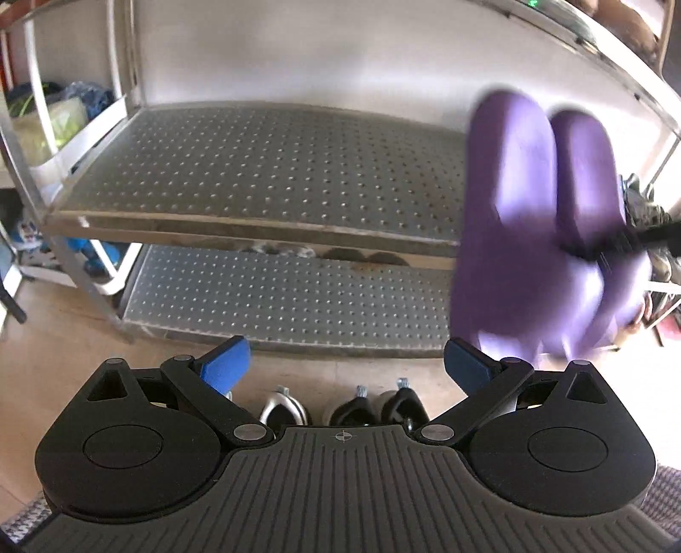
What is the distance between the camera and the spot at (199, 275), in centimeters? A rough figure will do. 53
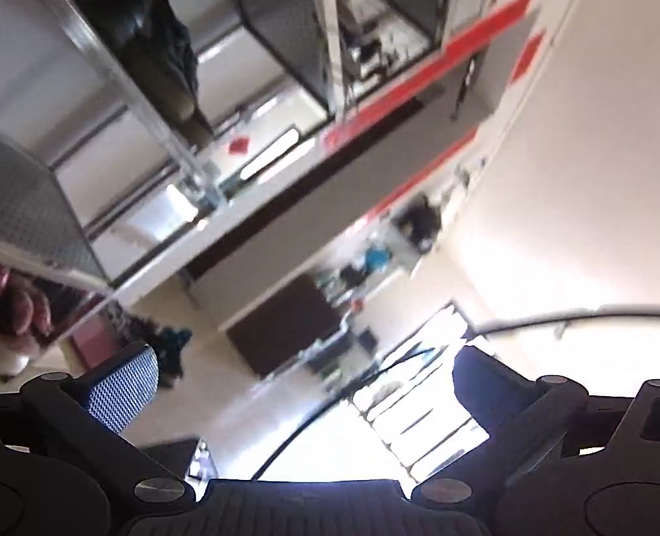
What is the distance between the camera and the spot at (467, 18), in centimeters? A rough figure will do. 160
